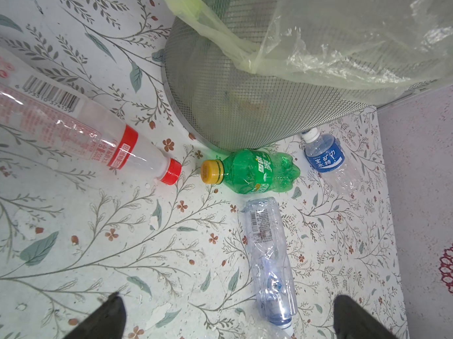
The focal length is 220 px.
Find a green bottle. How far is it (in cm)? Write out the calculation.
Location: (257, 172)
Edge pixels: (249, 149), (251, 192)
Span in the image = √((251 − 249)² + (192 − 149)²) = 43 px
True span ≈ 5.7 cm
Distance = focal length × true span / span in the image = 220 × 5.7 / 43 = 29.2 cm
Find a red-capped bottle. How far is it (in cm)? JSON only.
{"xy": [47, 120], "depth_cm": 17.8}
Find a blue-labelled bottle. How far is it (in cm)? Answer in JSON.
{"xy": [327, 158], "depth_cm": 43.3}
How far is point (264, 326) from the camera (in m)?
0.329
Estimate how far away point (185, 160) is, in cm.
30.5
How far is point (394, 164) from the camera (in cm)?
73.4
